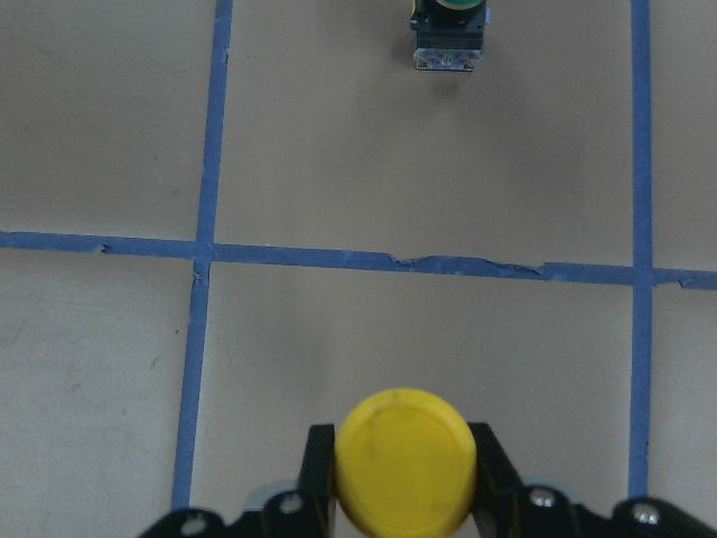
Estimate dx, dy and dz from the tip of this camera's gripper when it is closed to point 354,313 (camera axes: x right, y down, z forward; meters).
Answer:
(-0.015, -0.033, 0.125)

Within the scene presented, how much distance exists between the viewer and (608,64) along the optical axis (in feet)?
0.937

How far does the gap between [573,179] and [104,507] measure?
1.027 ft

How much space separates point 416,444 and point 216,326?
0.180 metres

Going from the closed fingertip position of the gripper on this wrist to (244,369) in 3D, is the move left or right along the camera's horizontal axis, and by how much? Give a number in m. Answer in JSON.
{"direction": "left", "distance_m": 0.076}

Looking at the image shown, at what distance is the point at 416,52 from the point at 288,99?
76 millimetres

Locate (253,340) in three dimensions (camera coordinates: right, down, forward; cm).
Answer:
(-5.9, 3.9, 28.8)

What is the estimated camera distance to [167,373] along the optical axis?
290 mm

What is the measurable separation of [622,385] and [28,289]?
33.3 centimetres

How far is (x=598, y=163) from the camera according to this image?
0.282 meters

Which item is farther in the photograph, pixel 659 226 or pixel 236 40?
pixel 236 40

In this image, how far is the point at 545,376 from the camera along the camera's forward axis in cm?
27.6

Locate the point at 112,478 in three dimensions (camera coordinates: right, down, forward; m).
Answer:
(-0.137, 0.116, 0.287)

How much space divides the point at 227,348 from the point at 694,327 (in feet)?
0.818

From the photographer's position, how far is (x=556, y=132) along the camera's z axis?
28.5 centimetres

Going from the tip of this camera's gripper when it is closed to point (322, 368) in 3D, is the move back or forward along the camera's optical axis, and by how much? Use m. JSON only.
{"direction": "forward", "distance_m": 0.124}

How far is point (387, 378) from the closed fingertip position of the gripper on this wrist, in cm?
12.1

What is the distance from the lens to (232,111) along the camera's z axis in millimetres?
299

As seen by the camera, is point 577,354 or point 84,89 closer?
point 577,354

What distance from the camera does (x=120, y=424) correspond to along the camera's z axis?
11.39 inches

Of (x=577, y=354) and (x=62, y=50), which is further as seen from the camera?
(x=62, y=50)

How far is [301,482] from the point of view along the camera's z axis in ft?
0.405

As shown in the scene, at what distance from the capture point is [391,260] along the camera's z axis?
286mm

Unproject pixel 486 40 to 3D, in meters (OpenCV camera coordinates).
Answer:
(0.070, -0.128, 0.292)

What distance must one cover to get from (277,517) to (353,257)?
190 millimetres
